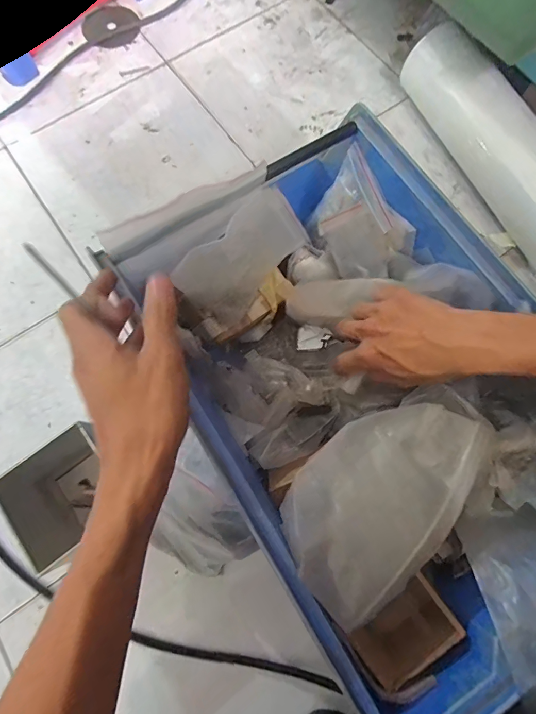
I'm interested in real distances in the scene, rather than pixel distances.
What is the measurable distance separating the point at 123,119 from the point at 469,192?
0.57 metres

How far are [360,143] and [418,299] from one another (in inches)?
7.26

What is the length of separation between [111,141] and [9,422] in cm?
46.0

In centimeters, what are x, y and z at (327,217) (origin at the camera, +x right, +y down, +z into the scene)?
(7.3, -17.1, 47.6)

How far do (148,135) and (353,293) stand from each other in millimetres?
466

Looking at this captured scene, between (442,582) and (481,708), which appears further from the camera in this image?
(442,582)

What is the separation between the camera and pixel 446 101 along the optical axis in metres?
0.56

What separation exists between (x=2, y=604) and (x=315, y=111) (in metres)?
0.82

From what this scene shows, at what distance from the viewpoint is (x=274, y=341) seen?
51.3cm

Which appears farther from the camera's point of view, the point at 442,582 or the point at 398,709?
the point at 442,582

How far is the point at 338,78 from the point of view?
0.66m

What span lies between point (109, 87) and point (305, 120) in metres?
0.34

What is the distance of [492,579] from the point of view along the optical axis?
297 mm

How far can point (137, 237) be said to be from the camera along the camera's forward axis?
14.11 inches

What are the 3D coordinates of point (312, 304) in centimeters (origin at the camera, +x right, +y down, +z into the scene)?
(5.1, -6.1, 44.6)

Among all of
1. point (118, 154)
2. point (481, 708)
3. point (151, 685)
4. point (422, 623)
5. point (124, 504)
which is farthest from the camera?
point (118, 154)

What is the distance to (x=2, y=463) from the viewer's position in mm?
501

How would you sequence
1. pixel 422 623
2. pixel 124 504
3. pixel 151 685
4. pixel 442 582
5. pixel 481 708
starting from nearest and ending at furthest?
pixel 124 504 → pixel 481 708 → pixel 422 623 → pixel 442 582 → pixel 151 685

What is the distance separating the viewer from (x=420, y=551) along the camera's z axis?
29.8 cm

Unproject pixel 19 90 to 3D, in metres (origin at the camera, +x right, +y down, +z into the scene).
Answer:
(-0.421, -0.451, 0.656)

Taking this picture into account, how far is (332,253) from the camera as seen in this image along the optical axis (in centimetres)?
48.0

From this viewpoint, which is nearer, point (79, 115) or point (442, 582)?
point (442, 582)

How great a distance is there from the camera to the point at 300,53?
2.221ft
